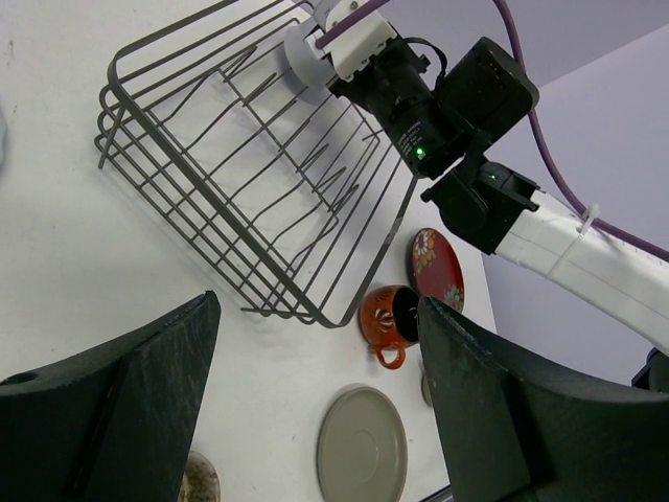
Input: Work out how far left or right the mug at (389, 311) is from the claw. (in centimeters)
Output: Right 7.0 centimeters.
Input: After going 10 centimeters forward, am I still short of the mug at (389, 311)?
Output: Yes.
